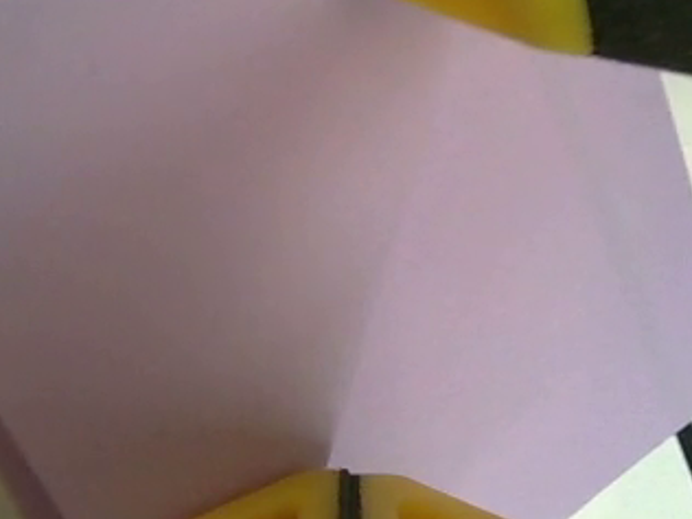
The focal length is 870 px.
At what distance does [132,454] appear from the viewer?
93 mm

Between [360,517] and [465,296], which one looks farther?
[465,296]

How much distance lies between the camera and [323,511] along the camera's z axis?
0.269 feet

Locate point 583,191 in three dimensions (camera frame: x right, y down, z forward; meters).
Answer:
(0.032, -0.009, 0.118)

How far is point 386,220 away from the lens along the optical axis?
0.342 feet

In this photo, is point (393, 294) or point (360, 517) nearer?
point (360, 517)

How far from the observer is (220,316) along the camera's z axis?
0.096 meters

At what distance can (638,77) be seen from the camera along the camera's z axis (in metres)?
0.120

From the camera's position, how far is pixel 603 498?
0.126 meters

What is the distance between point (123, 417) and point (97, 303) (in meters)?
0.013

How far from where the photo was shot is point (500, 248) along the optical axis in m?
0.112

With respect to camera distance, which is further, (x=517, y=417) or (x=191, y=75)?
(x=517, y=417)

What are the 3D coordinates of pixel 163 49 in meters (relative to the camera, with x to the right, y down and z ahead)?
(-0.019, -0.022, 0.089)

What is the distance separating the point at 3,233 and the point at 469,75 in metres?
0.058

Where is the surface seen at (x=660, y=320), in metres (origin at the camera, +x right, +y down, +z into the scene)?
(0.046, 0.009, 0.127)

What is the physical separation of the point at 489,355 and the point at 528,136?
29 mm

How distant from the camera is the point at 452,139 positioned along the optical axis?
107 mm

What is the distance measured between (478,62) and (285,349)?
0.043m

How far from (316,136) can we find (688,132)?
0.060m

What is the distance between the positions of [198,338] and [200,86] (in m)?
0.027

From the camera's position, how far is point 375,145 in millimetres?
102
